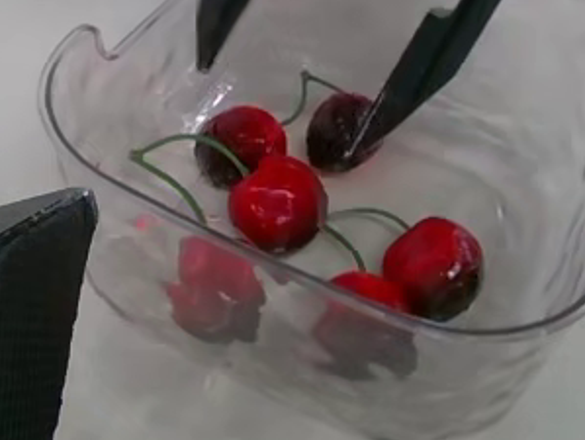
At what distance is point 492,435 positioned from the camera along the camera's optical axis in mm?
226

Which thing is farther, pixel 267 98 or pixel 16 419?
pixel 267 98

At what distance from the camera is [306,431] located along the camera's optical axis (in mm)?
218

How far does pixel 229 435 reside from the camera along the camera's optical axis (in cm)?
21.4

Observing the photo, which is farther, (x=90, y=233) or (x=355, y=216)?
(x=355, y=216)

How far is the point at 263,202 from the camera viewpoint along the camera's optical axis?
0.238 m

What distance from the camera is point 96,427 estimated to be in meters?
0.211

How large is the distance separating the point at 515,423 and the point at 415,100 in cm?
10.1

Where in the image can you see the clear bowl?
(554, 110)

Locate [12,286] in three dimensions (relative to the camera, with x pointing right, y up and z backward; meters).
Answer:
(-0.027, -0.006, -0.074)

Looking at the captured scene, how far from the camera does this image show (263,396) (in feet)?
0.726

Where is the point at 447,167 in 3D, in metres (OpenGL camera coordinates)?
(0.058, 0.020, -0.288)

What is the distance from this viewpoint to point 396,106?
0.244 m

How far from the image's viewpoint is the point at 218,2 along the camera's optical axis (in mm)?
229

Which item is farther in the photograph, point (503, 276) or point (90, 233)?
point (503, 276)

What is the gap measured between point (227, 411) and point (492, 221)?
0.387 ft

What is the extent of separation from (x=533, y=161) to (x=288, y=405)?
0.470 feet

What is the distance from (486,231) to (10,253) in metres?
0.220
